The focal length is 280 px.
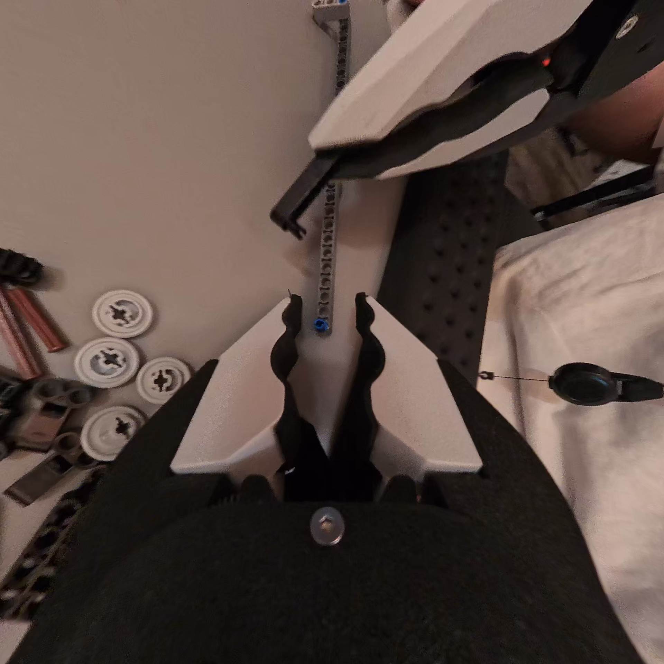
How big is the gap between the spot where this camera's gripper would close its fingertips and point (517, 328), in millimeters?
194

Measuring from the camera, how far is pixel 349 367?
16.9cm

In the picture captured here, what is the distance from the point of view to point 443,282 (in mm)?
195

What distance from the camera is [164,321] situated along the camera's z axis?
0.119 metres

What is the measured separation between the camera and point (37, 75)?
0.341ft

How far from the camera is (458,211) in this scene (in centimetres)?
21.4

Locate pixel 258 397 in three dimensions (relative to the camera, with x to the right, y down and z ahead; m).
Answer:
(-0.021, 0.019, 0.080)

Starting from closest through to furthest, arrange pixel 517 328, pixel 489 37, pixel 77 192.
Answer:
pixel 489 37, pixel 77 192, pixel 517 328

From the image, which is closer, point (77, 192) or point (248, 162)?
point (77, 192)

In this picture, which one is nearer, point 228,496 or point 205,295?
point 228,496

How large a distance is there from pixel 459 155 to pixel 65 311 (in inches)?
6.97

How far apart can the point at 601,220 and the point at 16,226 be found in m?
0.381

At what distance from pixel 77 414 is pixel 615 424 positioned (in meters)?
0.298

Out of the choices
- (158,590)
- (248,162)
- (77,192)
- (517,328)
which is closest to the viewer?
(158,590)

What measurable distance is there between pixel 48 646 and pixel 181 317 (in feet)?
0.330

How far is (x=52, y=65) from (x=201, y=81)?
0.057 m

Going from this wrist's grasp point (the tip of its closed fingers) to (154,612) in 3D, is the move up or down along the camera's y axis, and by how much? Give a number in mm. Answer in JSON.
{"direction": "down", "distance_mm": 55}

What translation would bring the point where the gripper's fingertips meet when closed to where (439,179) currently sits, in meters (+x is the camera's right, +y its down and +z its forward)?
(0.080, -0.099, 0.054)

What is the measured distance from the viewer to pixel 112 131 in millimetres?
115

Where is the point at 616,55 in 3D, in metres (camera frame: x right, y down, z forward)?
(0.108, -0.105, 0.105)

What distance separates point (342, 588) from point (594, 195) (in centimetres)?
77.0

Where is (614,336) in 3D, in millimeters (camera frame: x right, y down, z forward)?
(210, 3, 207)

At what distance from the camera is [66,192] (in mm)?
105

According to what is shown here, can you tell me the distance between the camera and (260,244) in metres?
0.146

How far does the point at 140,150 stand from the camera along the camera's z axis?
12.0 centimetres

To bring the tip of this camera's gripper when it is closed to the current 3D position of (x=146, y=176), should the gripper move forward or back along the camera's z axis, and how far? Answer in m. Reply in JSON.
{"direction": "back", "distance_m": 0.032}
